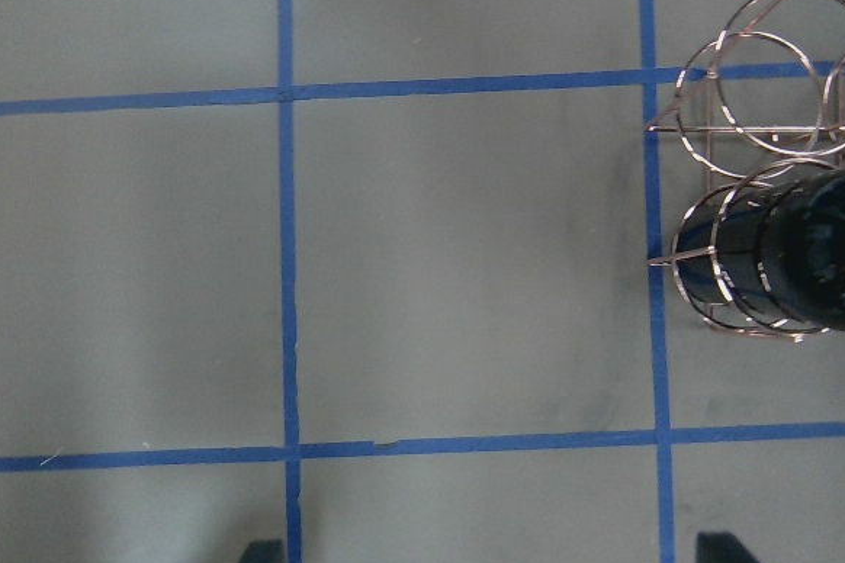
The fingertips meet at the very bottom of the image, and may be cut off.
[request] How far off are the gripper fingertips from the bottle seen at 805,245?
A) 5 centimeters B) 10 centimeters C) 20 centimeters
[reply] C
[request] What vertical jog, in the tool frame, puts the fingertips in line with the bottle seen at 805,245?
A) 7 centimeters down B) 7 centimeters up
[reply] B
